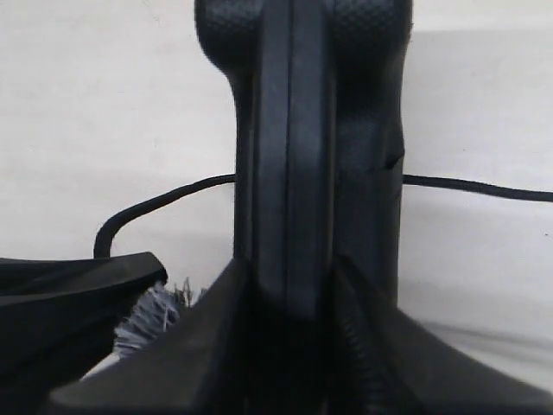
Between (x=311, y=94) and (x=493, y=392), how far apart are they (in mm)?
72

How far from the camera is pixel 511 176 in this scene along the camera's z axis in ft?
0.918

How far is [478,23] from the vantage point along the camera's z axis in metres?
0.287

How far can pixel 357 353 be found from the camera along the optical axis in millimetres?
85

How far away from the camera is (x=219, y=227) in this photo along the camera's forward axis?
344mm

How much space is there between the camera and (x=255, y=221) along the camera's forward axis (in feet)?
0.345

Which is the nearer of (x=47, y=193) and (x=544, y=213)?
(x=544, y=213)

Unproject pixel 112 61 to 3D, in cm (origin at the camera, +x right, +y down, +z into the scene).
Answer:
(-14.4, -11.3, 37.9)

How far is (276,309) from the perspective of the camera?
0.338 feet

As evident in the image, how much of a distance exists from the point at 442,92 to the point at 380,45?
0.206 m

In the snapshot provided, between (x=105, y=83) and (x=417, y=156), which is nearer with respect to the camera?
(x=417, y=156)

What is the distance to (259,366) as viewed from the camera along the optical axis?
0.105 meters

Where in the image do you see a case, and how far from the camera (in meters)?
(289, 163), 0.103 meters

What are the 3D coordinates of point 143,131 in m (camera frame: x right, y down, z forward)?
(-0.114, -0.050, 0.368)

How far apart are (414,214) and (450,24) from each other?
132 millimetres

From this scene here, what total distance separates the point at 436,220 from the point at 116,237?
264 millimetres

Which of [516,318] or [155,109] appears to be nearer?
[516,318]

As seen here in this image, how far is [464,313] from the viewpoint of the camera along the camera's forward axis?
0.940ft
